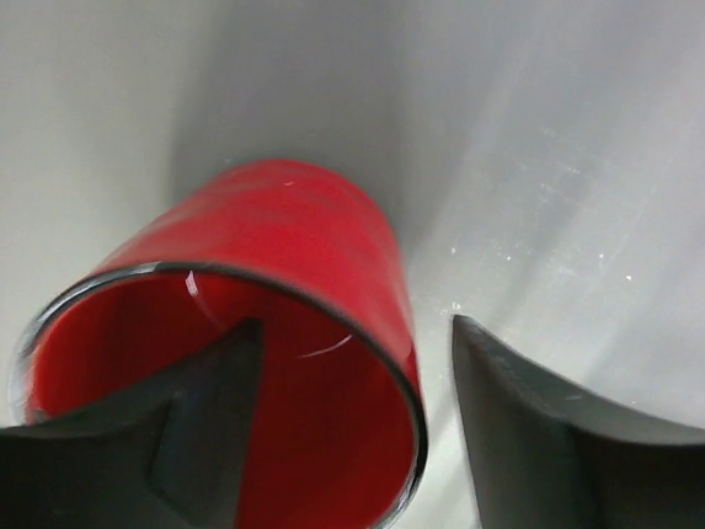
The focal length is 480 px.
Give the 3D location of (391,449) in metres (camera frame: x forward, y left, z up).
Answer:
(0.121, -0.010, -0.047)

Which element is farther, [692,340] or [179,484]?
[692,340]

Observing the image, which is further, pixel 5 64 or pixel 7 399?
pixel 7 399

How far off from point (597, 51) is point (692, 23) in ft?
0.082

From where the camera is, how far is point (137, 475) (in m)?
0.067

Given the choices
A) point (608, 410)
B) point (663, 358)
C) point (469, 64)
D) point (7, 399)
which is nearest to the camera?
point (608, 410)

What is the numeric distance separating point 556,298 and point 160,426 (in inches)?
5.74

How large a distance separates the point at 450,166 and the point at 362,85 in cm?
3.8

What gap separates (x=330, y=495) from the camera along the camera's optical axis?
0.425 feet

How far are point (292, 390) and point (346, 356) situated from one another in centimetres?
2.3

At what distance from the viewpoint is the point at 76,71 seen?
148 mm

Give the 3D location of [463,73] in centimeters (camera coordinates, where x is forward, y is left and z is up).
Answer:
(14.2, -3.3, 5.7)

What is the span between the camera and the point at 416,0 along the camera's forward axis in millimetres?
134

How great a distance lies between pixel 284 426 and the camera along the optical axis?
0.155 m

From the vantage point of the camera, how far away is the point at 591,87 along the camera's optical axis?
0.464ft

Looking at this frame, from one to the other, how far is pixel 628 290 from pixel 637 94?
69 millimetres

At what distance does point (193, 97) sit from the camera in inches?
5.90

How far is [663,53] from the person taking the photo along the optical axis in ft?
0.446

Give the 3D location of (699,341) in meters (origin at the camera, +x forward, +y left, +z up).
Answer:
(0.180, -0.132, -0.029)

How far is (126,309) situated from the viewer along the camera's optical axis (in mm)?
134

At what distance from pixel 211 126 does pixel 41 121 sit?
0.187 ft

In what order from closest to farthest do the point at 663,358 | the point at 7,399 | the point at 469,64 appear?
the point at 469,64, the point at 663,358, the point at 7,399

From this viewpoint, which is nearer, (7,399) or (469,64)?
(469,64)
